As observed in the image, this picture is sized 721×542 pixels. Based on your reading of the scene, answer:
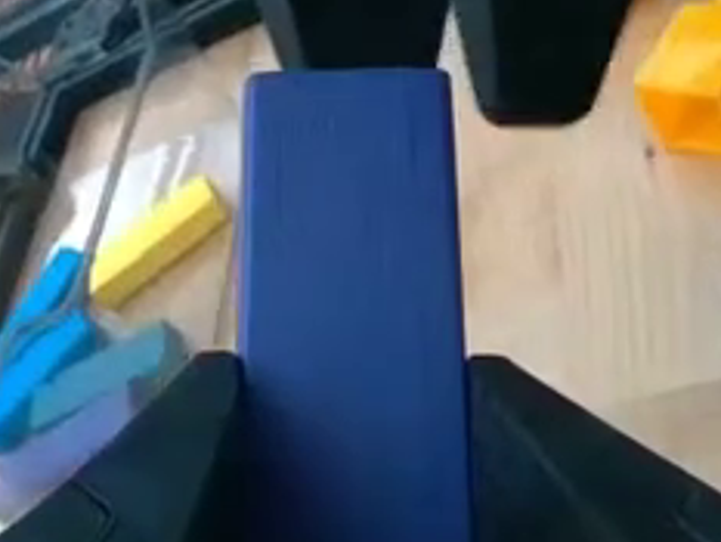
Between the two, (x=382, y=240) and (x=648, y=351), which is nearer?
(x=382, y=240)

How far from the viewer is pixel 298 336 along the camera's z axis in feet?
0.333

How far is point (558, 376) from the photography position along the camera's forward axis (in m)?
0.320

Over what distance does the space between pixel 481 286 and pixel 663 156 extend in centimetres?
7.5

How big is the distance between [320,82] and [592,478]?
54 mm

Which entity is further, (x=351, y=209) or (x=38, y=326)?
(x=38, y=326)

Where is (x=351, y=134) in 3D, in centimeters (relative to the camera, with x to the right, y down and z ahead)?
(-0.1, -1.5, 10.9)

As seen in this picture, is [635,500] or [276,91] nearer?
[635,500]

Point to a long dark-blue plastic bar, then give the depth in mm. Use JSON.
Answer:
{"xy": [354, 376], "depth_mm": 101}

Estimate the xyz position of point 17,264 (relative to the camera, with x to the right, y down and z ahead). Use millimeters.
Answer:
(-187, -3, 532)

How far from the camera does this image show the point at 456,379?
101mm

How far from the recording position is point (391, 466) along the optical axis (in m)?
0.098

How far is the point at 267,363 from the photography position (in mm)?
100

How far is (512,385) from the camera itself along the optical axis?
97 mm

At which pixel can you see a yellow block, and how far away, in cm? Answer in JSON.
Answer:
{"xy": [719, 63], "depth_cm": 31.5}

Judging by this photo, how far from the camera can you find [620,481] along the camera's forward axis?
77 mm

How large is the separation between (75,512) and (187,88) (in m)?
0.505

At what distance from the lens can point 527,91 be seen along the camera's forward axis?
0.101 m
